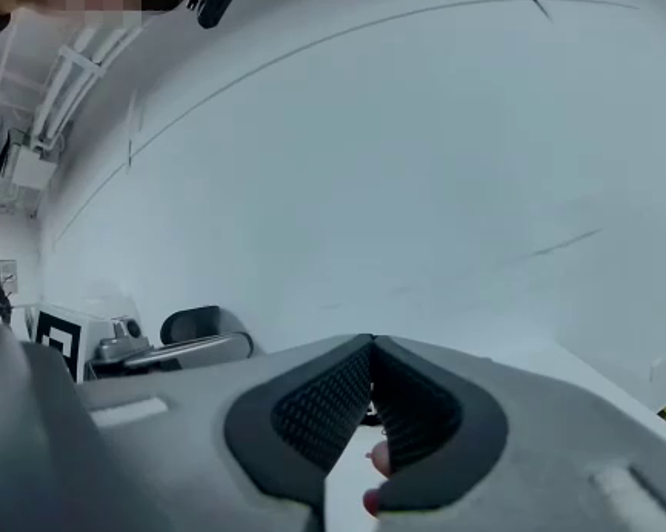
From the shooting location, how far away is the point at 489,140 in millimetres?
550

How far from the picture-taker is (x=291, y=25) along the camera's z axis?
0.709 m

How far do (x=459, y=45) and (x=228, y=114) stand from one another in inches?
38.42

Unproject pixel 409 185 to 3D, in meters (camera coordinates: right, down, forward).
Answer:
(0.235, -0.248, 0.661)

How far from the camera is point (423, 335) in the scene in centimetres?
71.0

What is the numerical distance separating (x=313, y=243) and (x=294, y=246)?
7.2 cm

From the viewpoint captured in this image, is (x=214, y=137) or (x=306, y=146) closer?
(x=306, y=146)

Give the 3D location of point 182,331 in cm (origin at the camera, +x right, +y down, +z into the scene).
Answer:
(-66.4, 30.0, 97.7)

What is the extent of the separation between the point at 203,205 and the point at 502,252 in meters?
1.157

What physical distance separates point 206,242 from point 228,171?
311 millimetres

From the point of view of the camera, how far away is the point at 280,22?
28.53 inches

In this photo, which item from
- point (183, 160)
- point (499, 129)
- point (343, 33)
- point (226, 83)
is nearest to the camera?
point (499, 129)

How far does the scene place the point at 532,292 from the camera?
57.2cm

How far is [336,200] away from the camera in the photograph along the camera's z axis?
0.749 m

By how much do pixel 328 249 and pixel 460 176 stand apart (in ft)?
1.612

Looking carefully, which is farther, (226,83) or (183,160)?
(183,160)

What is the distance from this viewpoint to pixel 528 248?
22.04 inches

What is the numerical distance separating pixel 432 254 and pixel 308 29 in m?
1.046

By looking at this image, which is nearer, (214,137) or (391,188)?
(391,188)

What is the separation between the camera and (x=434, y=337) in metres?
0.698

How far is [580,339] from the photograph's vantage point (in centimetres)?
52.2

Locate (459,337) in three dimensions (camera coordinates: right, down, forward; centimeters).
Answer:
(38.9, 24.2, 67.1)

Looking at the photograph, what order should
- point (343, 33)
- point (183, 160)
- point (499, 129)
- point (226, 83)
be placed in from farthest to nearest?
point (183, 160)
point (226, 83)
point (343, 33)
point (499, 129)
